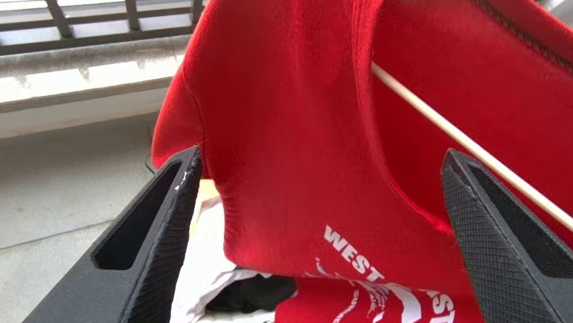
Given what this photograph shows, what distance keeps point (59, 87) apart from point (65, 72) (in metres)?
0.038

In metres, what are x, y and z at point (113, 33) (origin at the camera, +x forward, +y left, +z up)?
(0.818, 0.366, 0.269)

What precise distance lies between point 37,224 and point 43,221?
15mm

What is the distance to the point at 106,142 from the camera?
108.4 centimetres

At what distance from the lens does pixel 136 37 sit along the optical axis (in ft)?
2.762

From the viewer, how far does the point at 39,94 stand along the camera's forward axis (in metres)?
0.802

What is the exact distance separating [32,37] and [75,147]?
1.193 feet

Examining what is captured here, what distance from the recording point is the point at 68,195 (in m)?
1.025

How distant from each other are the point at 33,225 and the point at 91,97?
0.395m

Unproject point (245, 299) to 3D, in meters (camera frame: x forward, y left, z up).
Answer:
(0.767, 0.083, -0.277)

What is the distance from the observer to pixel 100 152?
1.072 m

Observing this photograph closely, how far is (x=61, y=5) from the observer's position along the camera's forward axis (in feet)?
2.513

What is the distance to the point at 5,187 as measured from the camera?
991 mm

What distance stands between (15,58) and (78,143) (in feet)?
1.017

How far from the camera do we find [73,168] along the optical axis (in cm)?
104.4

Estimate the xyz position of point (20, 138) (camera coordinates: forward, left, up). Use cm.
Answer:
(102.2, 70.9, 6.0)

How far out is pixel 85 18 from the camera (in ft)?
2.609
